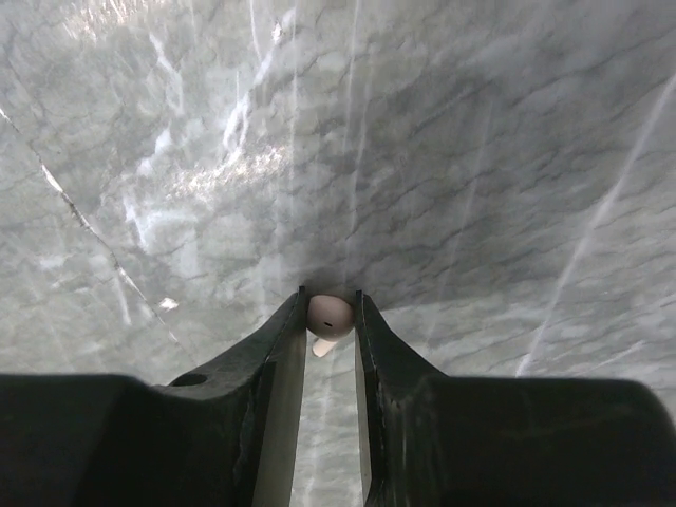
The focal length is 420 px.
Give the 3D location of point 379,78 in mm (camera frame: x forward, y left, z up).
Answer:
(106, -9, 44)

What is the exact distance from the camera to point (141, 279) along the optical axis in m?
0.150

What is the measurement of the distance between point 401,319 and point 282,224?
57 millimetres

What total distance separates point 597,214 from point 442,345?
71 millimetres

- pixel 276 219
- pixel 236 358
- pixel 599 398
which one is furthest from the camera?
pixel 276 219

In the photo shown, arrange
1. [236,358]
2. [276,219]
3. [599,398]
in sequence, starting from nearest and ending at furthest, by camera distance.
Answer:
1. [599,398]
2. [236,358]
3. [276,219]

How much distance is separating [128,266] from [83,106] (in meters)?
0.057

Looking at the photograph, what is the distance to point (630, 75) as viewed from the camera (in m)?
0.102

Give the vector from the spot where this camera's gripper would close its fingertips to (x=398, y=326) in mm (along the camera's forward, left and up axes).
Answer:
(7, -25, -10)

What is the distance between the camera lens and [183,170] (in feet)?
0.407

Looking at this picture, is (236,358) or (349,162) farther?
(349,162)

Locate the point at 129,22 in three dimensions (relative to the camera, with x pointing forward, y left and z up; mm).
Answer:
(101, 53, 56)

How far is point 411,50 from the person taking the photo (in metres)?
0.101

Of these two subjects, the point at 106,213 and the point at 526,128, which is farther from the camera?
the point at 106,213

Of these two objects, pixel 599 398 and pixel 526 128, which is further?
pixel 526 128

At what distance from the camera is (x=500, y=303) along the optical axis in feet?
0.483

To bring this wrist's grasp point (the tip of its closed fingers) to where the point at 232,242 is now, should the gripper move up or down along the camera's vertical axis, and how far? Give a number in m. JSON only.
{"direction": "up", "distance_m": 0.021}

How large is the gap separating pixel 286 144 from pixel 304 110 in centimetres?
1.1

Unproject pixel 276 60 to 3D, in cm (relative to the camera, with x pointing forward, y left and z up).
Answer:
(10.5, 1.8, 4.8)

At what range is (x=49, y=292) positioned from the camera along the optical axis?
15.7 centimetres

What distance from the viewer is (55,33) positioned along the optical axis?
10.4 cm

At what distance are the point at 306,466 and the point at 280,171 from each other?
0.078 meters

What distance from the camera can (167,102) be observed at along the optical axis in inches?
4.42

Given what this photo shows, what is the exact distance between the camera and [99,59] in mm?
107

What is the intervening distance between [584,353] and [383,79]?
0.129 m

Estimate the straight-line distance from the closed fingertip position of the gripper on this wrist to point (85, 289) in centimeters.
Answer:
9.3

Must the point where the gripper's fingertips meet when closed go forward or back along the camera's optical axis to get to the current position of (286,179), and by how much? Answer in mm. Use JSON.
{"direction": "back", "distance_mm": 26}
